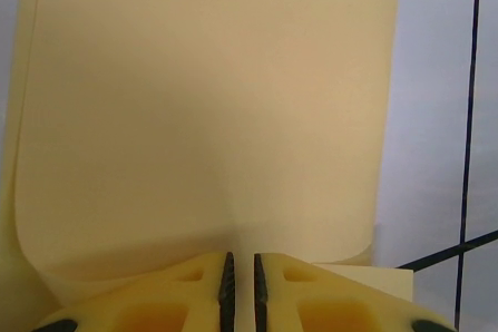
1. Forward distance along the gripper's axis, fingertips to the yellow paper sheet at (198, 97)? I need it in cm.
1.3 cm
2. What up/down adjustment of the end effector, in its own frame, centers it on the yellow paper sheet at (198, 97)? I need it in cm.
3.5 cm up
